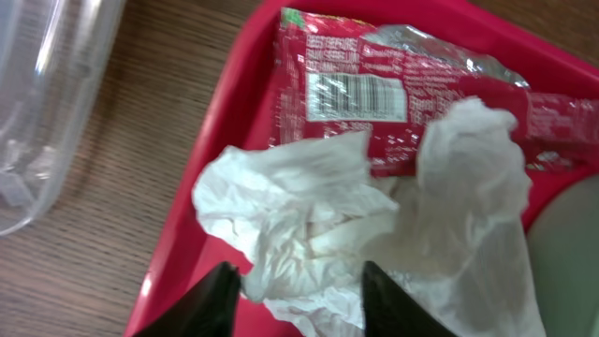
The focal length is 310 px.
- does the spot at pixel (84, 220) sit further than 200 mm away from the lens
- no
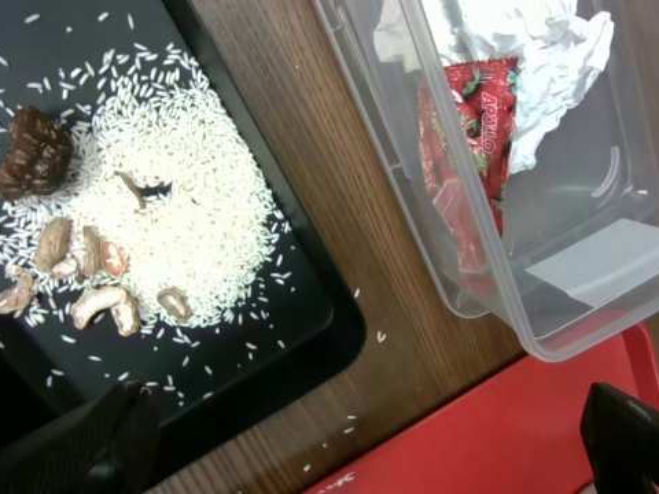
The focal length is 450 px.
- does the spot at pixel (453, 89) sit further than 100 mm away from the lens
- yes
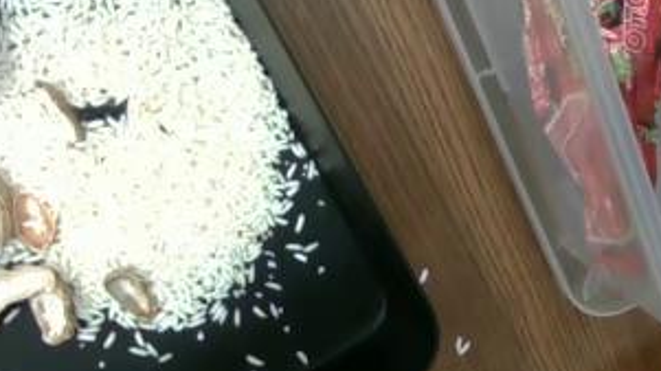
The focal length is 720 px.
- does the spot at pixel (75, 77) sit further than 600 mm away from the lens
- no
